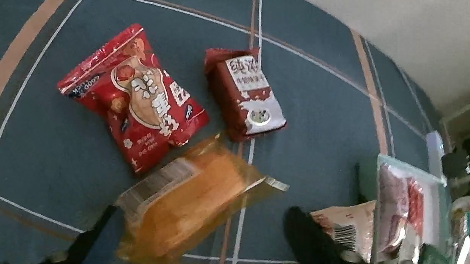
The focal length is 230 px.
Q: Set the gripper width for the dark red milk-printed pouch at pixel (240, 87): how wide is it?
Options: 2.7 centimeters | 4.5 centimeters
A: 4.5 centimeters
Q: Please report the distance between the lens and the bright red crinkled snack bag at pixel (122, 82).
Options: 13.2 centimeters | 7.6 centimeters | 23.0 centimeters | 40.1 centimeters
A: 13.2 centimeters
